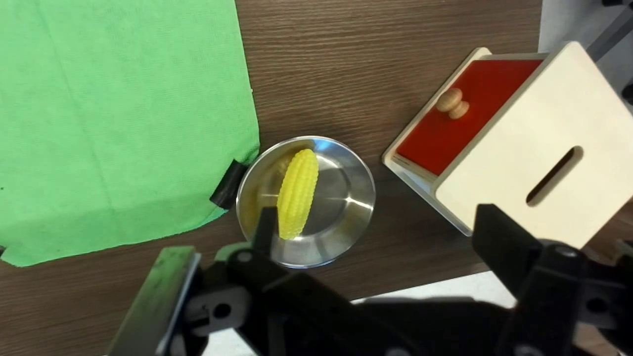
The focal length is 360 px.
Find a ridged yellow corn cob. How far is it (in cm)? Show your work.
Location: (293, 200)
Edges: (283, 238), (309, 149)
Apparent span = sqrt((309 - 283)^2 + (238 - 149)^2) = 93 px
Physical span ≈ 8.6 cm
Distance = focal length * physical span / apparent span = 360 * 8.6 / 93 = 33.3 cm
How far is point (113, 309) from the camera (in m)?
0.38
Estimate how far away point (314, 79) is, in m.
0.34
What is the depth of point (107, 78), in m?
0.31
